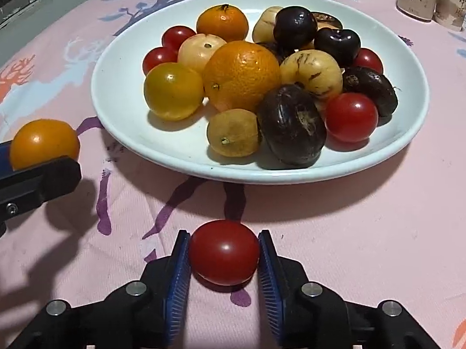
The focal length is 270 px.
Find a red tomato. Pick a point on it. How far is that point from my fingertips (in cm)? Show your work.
Where the fingertips would meet: pixel (227, 245), depth ~ 12.9 cm
Red tomato: pixel (224, 250), depth ~ 10.5 cm
Ahead = object depth - fingertip depth = 10.5 - 12.9 = -2.4 cm
Right of the fingertips ~ -0.2 cm
Down from the fingertips ~ -0.4 cm
Total distance = sqrt(ahead**2 + right**2 + down**2) = sqrt((-2.4)**2 + (-0.2)**2 + (-0.4)**2) = 2.4 cm
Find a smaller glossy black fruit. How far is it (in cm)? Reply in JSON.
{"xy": [295, 23], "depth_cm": 15.8}
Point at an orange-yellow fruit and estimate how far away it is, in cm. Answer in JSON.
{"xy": [39, 141], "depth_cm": 10.3}
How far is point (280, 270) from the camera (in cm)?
9.2
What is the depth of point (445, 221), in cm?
11.9
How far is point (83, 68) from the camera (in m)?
0.259
